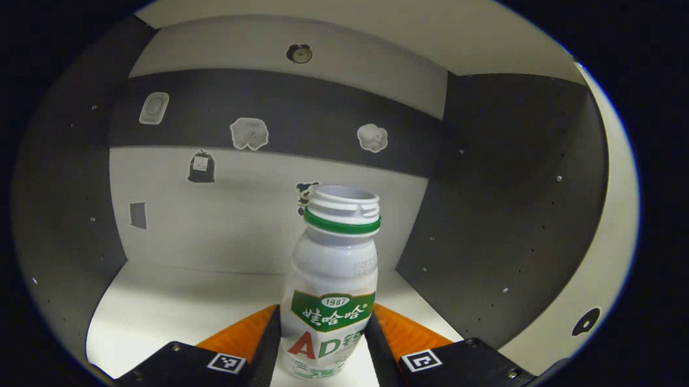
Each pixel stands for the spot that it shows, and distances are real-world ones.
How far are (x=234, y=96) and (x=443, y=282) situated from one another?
39.5cm

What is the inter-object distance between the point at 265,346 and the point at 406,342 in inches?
2.85

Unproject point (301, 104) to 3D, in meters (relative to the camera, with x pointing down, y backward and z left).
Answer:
(-0.122, -0.227, 0.049)

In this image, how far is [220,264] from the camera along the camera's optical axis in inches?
10.05

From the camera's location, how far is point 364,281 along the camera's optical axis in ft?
0.28

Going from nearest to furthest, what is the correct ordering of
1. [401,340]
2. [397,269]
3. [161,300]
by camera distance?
1. [401,340]
2. [161,300]
3. [397,269]

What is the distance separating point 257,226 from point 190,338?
19.0 cm

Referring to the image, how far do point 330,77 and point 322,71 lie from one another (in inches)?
0.55

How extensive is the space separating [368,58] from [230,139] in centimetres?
21.8

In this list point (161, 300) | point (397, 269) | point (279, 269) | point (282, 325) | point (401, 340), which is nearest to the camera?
point (401, 340)

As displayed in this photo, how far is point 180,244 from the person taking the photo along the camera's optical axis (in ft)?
0.73

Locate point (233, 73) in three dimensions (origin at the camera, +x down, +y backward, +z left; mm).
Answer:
(-166, -182, 123)

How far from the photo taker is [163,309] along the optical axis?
14.3 cm

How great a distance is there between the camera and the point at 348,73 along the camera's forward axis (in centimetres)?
23.2

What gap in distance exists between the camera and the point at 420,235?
32.8 cm

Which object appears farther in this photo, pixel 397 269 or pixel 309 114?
pixel 397 269

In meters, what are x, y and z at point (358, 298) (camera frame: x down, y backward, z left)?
(0.055, -0.085, -0.008)

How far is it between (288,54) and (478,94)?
0.26 metres

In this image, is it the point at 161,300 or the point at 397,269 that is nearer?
the point at 161,300

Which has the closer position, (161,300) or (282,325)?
(282,325)

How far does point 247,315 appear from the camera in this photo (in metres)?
0.19

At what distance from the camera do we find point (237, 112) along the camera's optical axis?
0.20m

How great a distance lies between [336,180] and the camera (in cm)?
27.7
